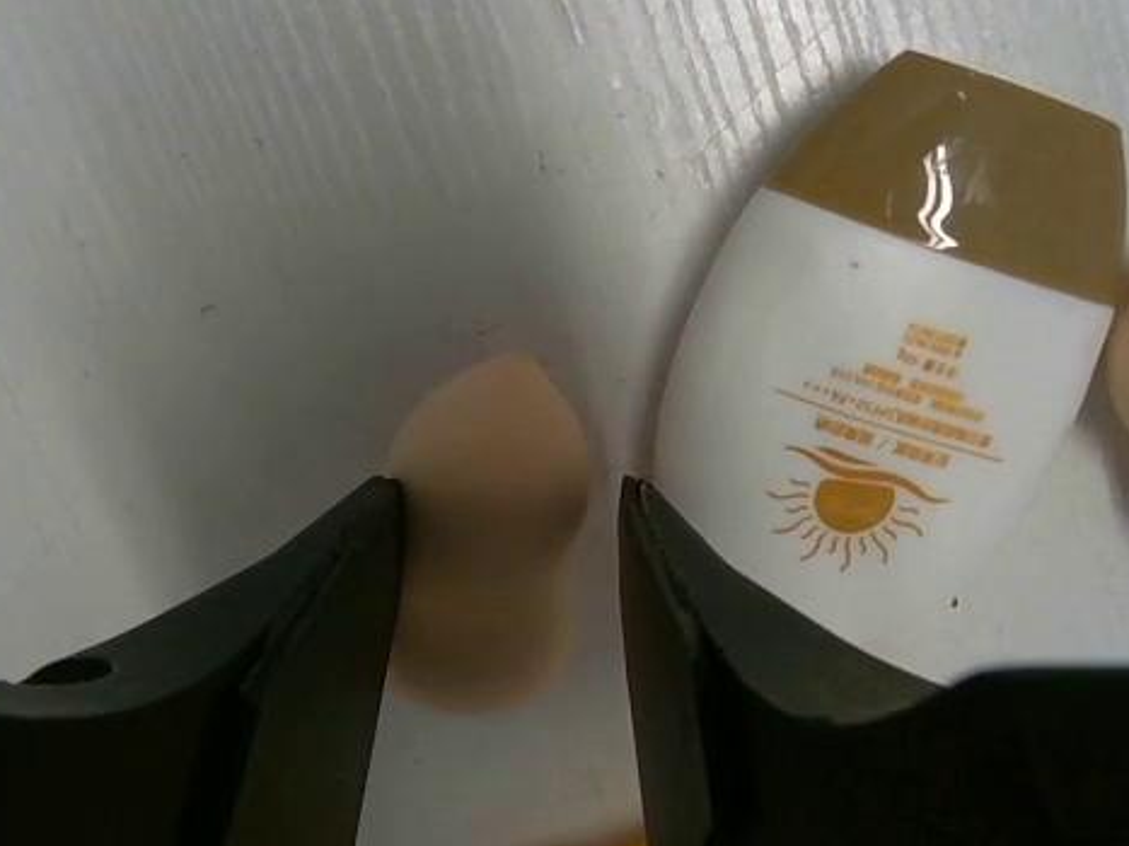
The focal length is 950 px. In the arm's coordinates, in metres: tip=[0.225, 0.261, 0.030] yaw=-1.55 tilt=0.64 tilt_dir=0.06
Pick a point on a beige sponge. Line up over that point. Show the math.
Beige sponge: at (489, 588)
Spot straight below the gripper: (511, 488)
Error right in the image: about -0.003 m
Error up in the image: about -0.018 m
Image right, in the arm's axes = (cos(yaw), sin(yaw)) = (cos(-1.55), sin(-1.55)) = (0.021, -1.000)
Image up, in the arm's axes = (-sin(yaw), cos(yaw)) = (1.000, 0.021)
Move = error right * image right + error up * image up = -0.003 * (0.021, -1.000) + (-0.018) * (1.000, 0.021) = (-0.018, 0.003) m
New position = tip + move = (0.225, 0.261) + (-0.018, 0.003) = (0.207, 0.264) m
Distance to move = sqrt((-0.018)^2 + 0.003^2) = 0.018 m
Lined up before moving (within 0.02 m)? 0.018 < 0.02, so yes
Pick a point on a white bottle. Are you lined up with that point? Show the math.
White bottle: at (876, 407)
Spot straight below the gripper: (511, 488)
Error right in the image: about 0.054 m
Error up in the image: about 0.018 m
Image right, in the arm's axes = (cos(yaw), sin(yaw)) = (cos(-1.55), sin(-1.55)) = (0.021, -1.000)
Image up, in the arm's axes = (-sin(yaw), cos(yaw)) = (1.000, 0.021)
Move = error right * image right + error up * image up = 0.054 * (0.021, -1.000) + 0.018 * (1.000, 0.021) = (0.019, -0.054) m
New position = tip + move = (0.225, 0.261) + (0.019, -0.054) = (0.244, 0.207) m
Distance to move = sqrt(0.019^2 + (-0.054)^2) = 0.057 m
Lined up (within 0.02 m)? 0.057 >= 0.02, so no
